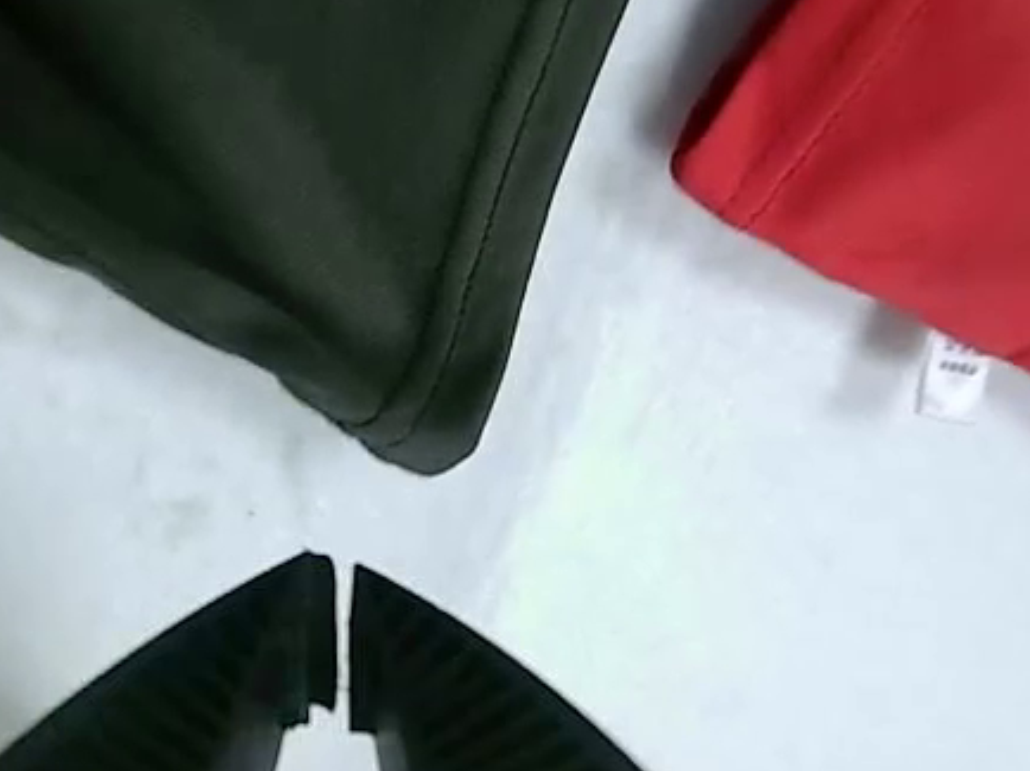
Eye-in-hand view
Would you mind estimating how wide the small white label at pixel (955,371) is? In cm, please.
~1.3 centimetres

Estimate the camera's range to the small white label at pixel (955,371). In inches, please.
~8.3 inches

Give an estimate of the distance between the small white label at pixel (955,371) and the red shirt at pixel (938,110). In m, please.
~0.055 metres

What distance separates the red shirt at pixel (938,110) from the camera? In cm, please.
~18.1 centimetres

